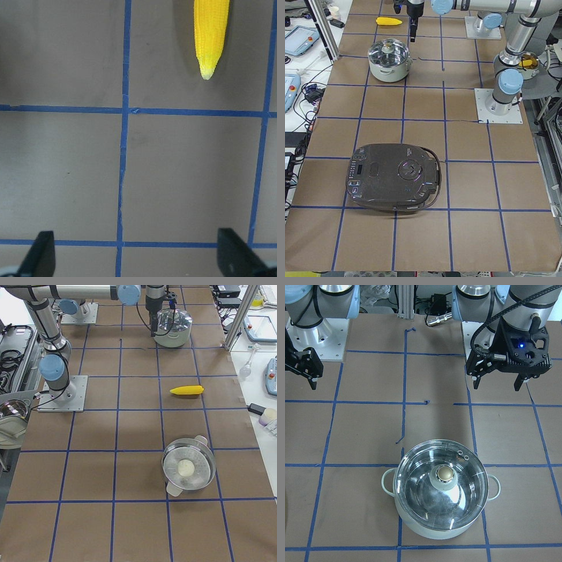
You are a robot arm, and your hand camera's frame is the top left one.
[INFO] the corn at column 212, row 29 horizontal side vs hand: right
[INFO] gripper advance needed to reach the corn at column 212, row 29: 245 mm
